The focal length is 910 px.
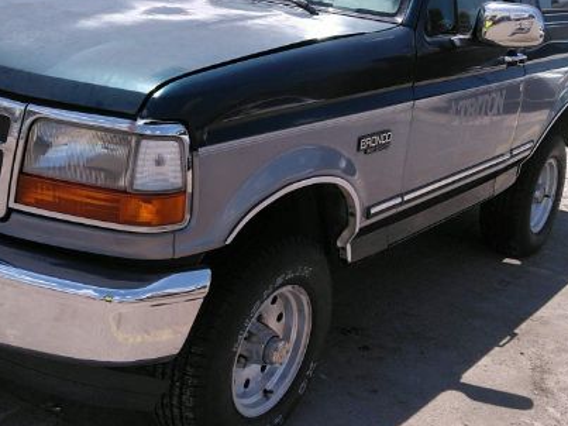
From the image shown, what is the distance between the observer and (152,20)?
3087mm

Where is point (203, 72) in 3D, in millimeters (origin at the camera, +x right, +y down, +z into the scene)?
(-236, -413, 2638)

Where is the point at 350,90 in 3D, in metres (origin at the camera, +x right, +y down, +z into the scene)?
(0.23, -0.43, 3.23)

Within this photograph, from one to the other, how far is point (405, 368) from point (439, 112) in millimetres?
1163

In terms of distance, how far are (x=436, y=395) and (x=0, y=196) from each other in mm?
2169

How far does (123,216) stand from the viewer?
252 centimetres

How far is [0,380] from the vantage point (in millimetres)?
3526

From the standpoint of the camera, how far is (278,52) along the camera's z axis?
116 inches

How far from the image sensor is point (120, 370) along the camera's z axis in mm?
2658

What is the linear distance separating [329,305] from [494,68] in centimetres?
157

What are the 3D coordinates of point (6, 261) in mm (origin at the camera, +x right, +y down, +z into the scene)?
(-788, 139, 2526)

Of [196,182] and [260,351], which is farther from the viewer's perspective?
[260,351]

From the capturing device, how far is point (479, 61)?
13.7 ft

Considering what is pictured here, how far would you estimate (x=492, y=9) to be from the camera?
3.82m

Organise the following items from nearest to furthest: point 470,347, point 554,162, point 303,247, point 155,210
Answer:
point 155,210
point 303,247
point 470,347
point 554,162

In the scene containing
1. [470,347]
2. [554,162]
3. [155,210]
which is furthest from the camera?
[554,162]

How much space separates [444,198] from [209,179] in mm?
1874

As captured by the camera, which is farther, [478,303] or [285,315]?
[478,303]

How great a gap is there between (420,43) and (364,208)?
2.42 ft

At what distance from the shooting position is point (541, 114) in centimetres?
509

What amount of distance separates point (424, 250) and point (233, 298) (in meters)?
3.10

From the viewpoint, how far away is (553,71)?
5073 mm

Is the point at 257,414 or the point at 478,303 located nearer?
the point at 257,414
